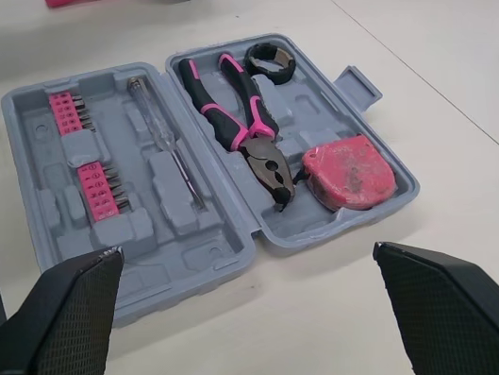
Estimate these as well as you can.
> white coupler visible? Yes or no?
No.
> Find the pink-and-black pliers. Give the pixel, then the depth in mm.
(240, 127), 273 mm
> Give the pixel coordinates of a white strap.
White strap not found.
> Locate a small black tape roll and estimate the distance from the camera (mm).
(273, 59), 340 mm
